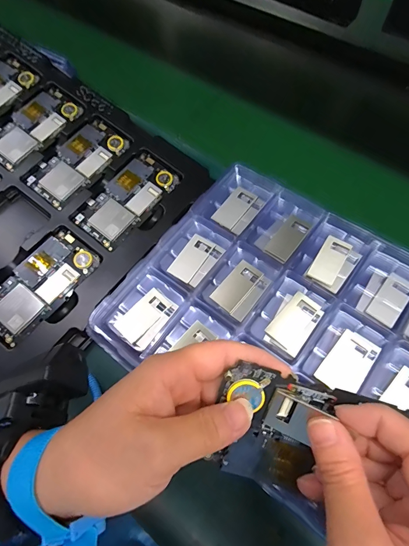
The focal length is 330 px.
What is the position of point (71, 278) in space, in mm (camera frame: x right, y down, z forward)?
(-147, 6, 363)

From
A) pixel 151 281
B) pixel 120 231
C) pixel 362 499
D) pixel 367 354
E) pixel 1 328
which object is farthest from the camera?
pixel 120 231

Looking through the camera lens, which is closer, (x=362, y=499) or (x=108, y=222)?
(x=362, y=499)

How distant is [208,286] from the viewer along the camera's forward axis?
0.269 m

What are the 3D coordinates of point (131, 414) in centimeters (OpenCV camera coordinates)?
(-3.4, 6.6, 15.4)

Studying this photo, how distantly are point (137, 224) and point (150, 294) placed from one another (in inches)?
5.91

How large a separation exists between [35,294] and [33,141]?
0.203 meters

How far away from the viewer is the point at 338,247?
0.278m

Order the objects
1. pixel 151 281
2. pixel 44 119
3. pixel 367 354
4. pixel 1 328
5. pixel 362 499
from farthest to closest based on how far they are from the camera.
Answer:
pixel 44 119 > pixel 1 328 > pixel 151 281 > pixel 367 354 > pixel 362 499

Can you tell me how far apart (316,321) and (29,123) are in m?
0.427

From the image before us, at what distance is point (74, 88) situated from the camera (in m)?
0.445

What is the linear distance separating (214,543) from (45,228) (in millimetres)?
354

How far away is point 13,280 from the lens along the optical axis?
35.8 centimetres

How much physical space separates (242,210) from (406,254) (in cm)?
14.1

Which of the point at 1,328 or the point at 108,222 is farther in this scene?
the point at 108,222

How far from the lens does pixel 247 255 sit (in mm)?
281

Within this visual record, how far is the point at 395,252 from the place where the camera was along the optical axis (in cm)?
27.1

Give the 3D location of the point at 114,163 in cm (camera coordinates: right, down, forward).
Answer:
(-11.4, -14.0, 41.8)

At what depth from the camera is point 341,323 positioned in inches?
9.92

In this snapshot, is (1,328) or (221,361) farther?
(1,328)

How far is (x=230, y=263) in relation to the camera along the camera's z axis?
27.7cm

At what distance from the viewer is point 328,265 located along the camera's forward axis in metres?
0.273

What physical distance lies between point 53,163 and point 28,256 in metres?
0.129
